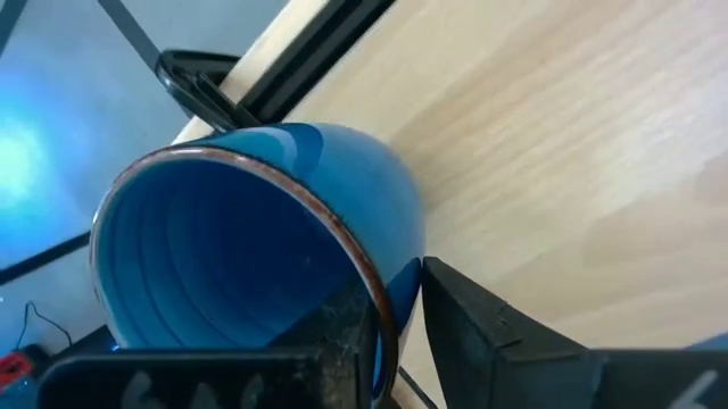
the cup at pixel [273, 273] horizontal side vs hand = left
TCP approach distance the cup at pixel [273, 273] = 0.034 m
